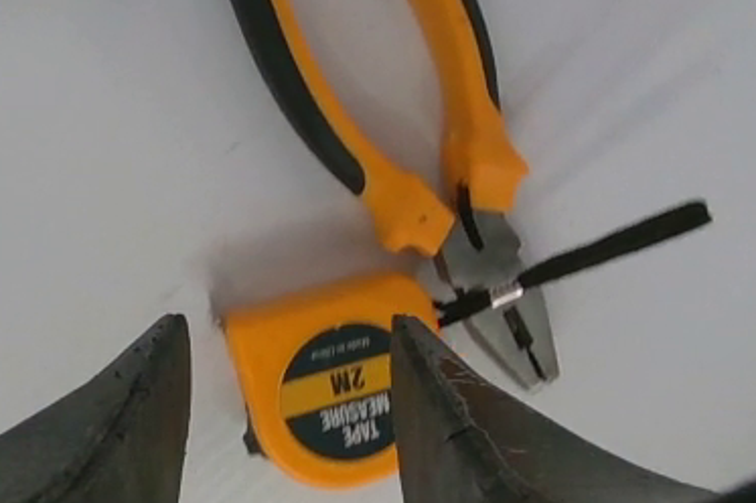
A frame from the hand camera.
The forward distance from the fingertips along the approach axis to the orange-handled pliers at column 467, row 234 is 6.5cm.
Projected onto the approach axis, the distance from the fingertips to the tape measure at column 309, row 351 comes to 3.4cm.
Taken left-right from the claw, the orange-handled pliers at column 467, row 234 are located 5.1cm to the right.
